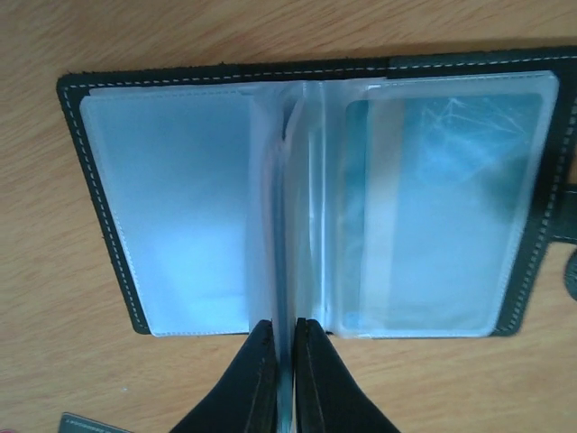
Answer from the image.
Q: How far does the spot at (x=444, y=170) lie from the point of view of this shot? [centimeters] Just the number.
A: 10.8
Q: What distance is there between the spot at (x=535, y=389) and the spot at (x=178, y=263)? [centimeters] Just the number.
A: 16.6
Q: What's the depth of the spot at (x=170, y=145) in this frame? [centimeters] Just the number.
A: 11.0
Q: For this image, determine the depth of the spot at (x=136, y=22). [centimeters] Just the number.
A: 10.1
Q: Which is the closer of the two, the spot at (x=407, y=55) or the spot at (x=535, y=389)?
A: spot at (x=407, y=55)
